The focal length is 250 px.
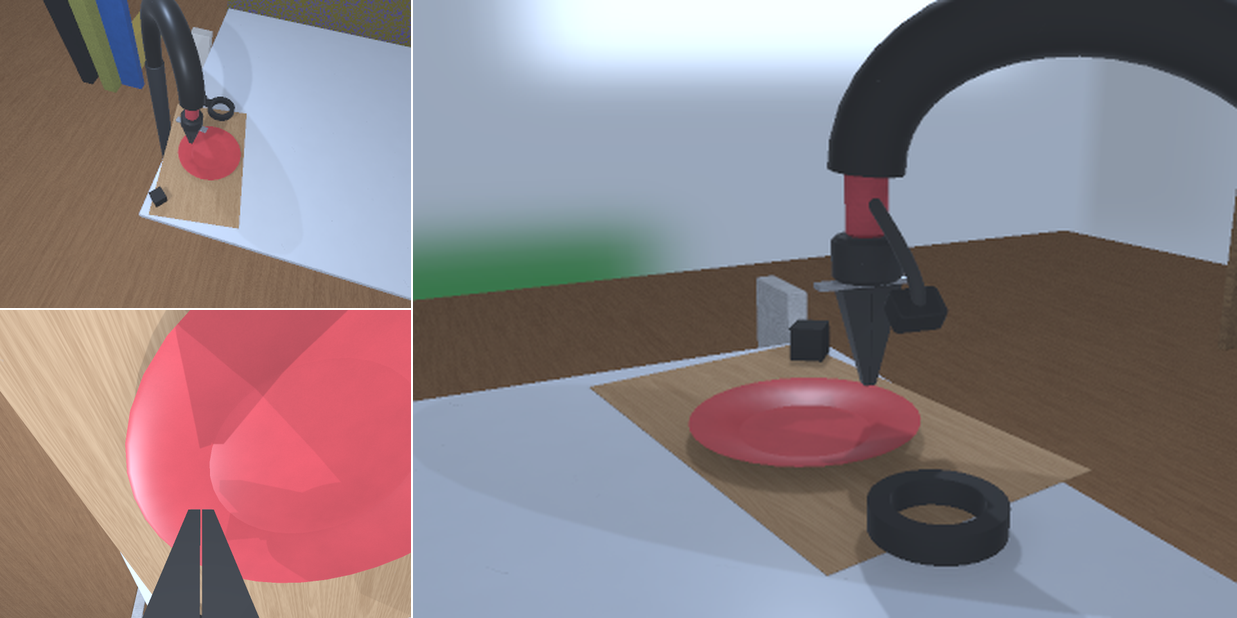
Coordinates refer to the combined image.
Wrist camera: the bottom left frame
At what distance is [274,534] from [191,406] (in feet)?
0.42

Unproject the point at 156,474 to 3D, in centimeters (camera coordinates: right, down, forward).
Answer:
(-3.0, 0.7, 15.4)

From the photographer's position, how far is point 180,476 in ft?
0.52

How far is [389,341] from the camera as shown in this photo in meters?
0.12

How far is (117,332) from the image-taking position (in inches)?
4.78

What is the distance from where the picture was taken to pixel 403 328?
11.2 cm

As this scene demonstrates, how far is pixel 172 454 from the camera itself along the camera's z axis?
14.8 cm

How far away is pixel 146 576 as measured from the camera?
0.24 m

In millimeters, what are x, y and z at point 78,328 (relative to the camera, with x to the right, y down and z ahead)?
(-62, -66, 120)

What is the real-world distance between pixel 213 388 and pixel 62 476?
1.34 meters

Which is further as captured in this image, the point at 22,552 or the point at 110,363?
the point at 22,552

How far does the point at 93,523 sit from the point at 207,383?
59.99 inches

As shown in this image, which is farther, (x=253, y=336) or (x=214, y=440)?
(x=214, y=440)

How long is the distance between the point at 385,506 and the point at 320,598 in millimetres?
145

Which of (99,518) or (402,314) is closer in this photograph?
(402,314)

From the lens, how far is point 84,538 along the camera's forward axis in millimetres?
1523

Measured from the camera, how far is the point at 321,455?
6.21 inches
